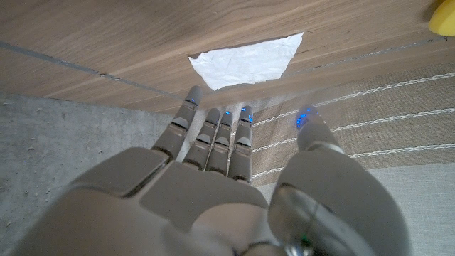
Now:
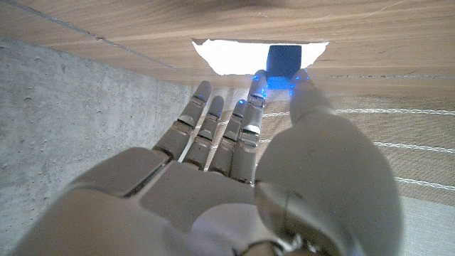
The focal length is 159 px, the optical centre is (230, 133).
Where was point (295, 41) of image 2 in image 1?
[276, 37]
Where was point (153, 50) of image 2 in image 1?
[151, 77]
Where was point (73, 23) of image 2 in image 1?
[80, 63]
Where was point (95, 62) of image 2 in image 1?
[93, 106]
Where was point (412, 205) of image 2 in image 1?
[419, 172]
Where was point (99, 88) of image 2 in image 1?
[99, 129]
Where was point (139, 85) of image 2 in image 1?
[136, 121]
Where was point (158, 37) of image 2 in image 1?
[157, 60]
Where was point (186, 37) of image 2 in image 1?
[183, 54]
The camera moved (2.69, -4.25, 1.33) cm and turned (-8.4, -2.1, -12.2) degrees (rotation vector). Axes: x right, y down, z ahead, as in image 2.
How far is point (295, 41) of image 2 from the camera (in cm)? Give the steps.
In image 1: (276, 37)
Lens distortion: small, but non-square pixels can throw off triangulation
Depth ≈ 21.9 cm
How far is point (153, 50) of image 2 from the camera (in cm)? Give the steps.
In image 1: (151, 77)
Lens distortion: small, but non-square pixels can throw off triangulation
Depth ≈ 31.9 cm
